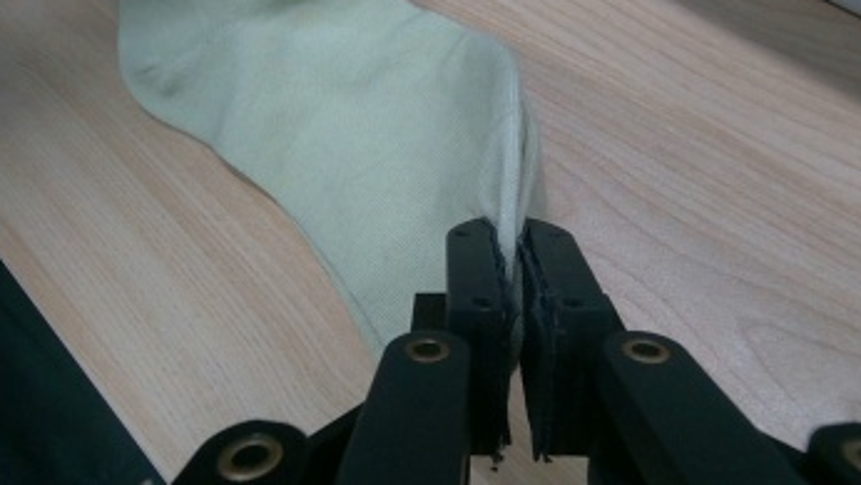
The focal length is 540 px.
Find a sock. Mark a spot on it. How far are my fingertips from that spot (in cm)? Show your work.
Where the fingertips would meet: at (502, 260), depth: about 11.2 cm
Sock: at (342, 90), depth: about 17.6 cm
Forward = object depth - fingertip depth = 17.6 - 11.2 = 6.4 cm
Right of the fingertips: about -4.7 cm
Down from the fingertips: about -5.1 cm
Total distance = sqrt(forward^2 + right^2 + down^2) = sqrt(6.4^2 + (-4.7)^2 + (-5.1)^2) = 9.4 cm
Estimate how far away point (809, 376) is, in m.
0.131
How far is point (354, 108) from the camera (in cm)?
17.4
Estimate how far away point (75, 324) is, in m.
0.174
